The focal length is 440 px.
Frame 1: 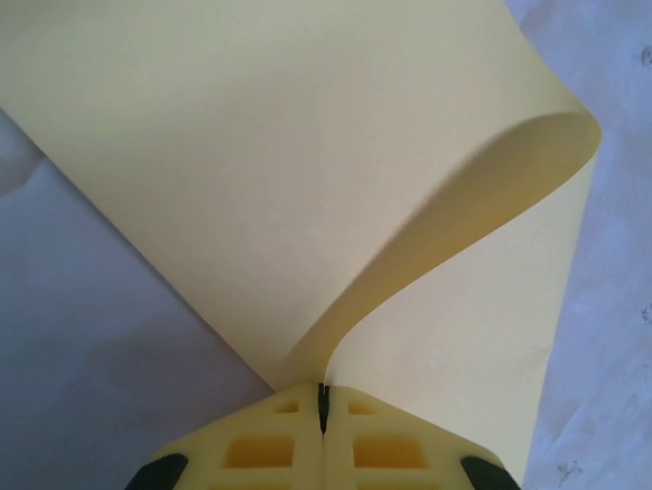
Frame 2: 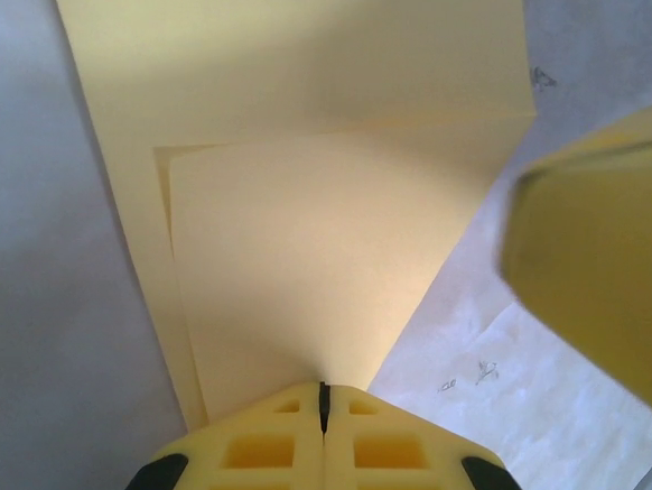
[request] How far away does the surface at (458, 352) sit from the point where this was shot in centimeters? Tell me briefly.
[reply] The camera depth at the surface at (458, 352) is 11.8 cm.
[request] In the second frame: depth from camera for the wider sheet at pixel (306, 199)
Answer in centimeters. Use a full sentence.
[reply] The camera depth at the wider sheet at pixel (306, 199) is 8.4 cm.
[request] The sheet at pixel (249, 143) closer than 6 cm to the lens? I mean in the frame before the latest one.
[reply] no
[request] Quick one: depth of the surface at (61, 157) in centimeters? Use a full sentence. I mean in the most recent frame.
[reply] The picture puts the surface at (61, 157) at a depth of 6.2 cm.
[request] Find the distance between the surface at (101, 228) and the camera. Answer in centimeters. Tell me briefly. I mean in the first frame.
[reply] The surface at (101, 228) is at a depth of 7.4 cm.
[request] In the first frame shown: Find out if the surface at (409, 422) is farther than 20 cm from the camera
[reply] no
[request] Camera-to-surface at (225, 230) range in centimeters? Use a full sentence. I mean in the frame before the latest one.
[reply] Measured from the camera, the surface at (225, 230) is 8.2 cm away.
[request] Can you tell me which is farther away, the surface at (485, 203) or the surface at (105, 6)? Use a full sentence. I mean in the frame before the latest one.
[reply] Measured from the camera, the farther of the surface at (485, 203) and the surface at (105, 6) is the surface at (485, 203).
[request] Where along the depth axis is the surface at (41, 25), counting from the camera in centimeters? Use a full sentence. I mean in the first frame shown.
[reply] From the look of it, the surface at (41, 25) is 6.6 cm from the camera.
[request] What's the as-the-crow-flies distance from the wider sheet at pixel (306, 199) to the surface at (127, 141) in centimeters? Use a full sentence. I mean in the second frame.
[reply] The actual distance between the wider sheet at pixel (306, 199) and the surface at (127, 141) is close to 3.3 cm.
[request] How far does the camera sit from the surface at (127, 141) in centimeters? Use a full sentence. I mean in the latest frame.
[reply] The distance between the lens and the surface at (127, 141) is 6.7 cm.
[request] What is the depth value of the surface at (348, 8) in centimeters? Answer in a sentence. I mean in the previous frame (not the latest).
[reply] The camera's distance to the surface at (348, 8) comes out to 8.7 cm.
